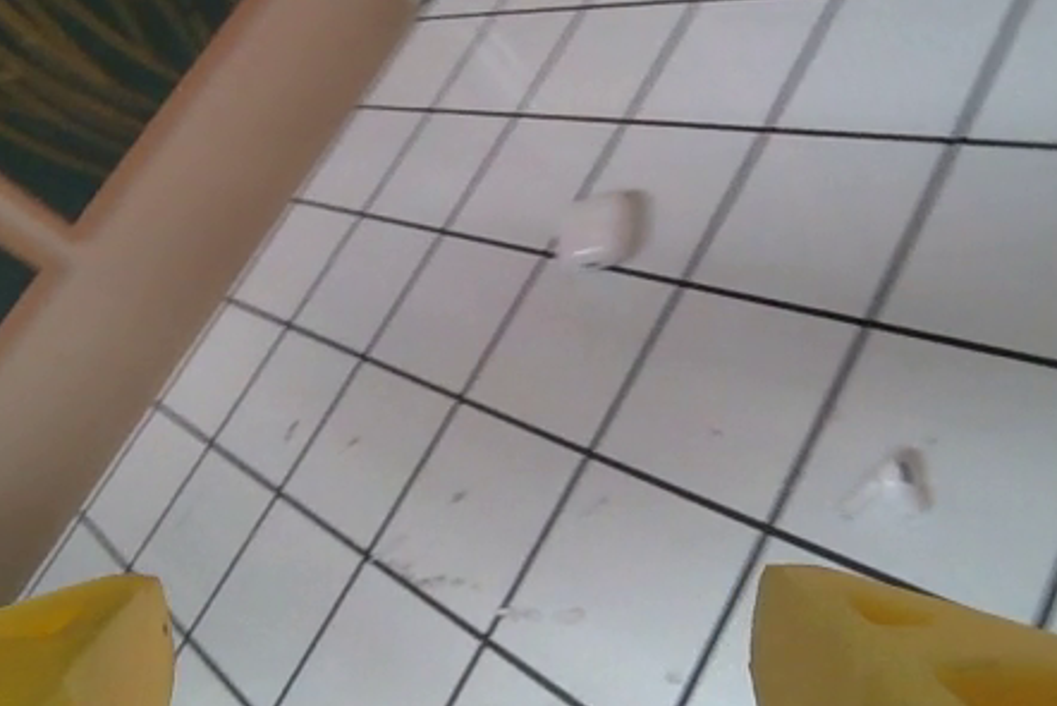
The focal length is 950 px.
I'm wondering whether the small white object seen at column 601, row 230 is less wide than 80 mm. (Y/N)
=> Y
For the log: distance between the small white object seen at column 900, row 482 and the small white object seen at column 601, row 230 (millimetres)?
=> 217
